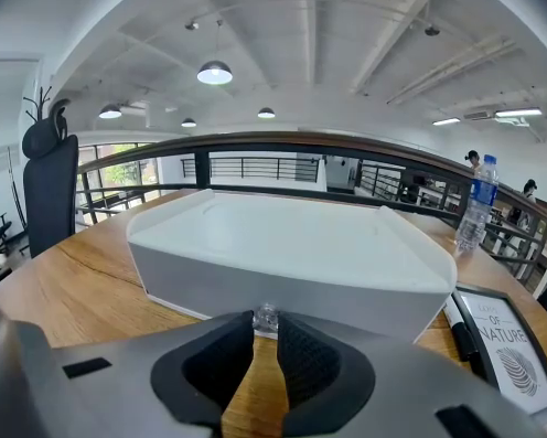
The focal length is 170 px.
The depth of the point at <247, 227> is 136 mm.
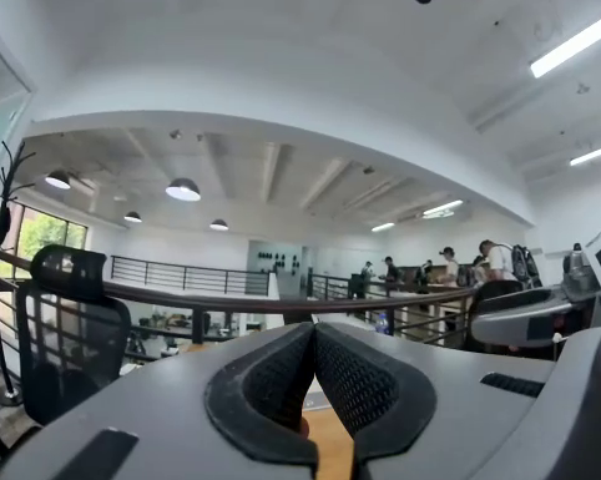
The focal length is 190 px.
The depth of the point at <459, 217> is 4340 mm.
